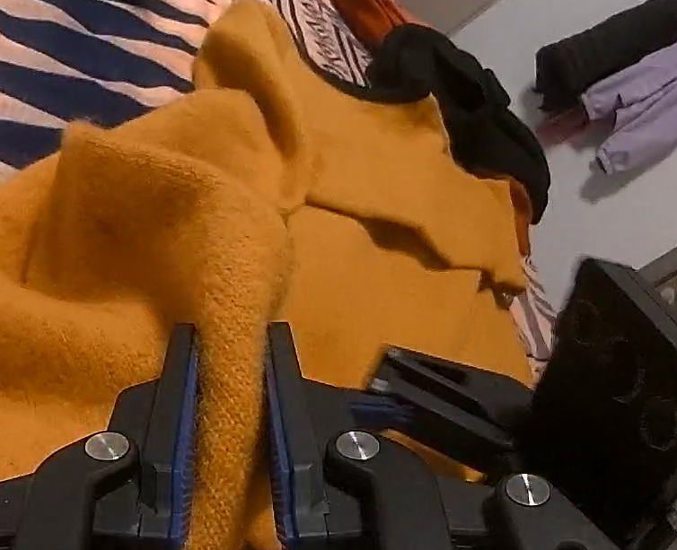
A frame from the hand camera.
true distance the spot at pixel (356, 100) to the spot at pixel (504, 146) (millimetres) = 317
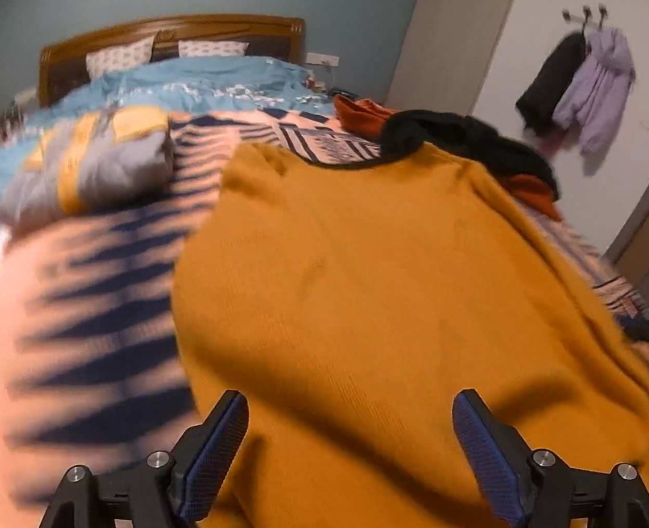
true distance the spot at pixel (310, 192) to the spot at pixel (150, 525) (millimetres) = 289
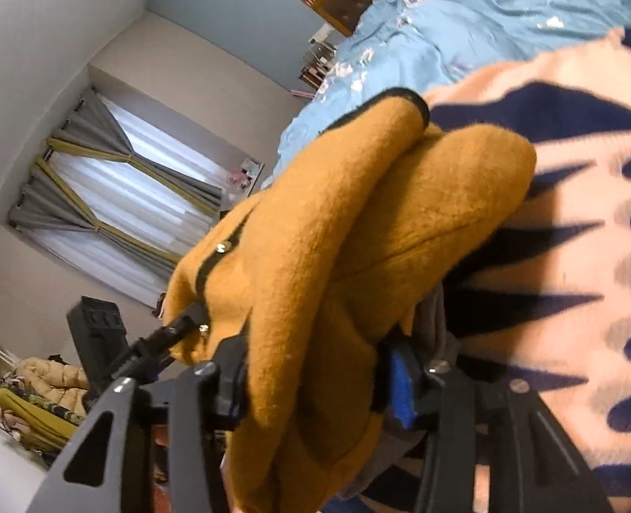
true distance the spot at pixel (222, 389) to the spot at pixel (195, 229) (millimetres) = 2508
